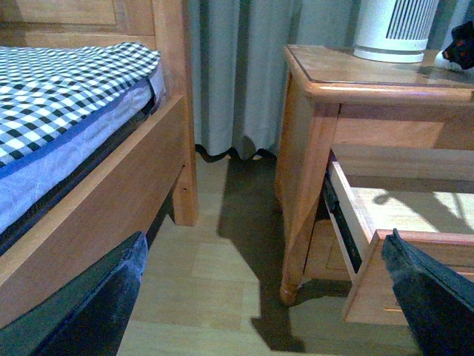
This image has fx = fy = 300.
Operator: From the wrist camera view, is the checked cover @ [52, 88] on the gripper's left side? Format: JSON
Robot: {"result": true}
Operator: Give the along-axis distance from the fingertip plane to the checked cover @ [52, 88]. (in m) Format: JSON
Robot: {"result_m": 0.259}
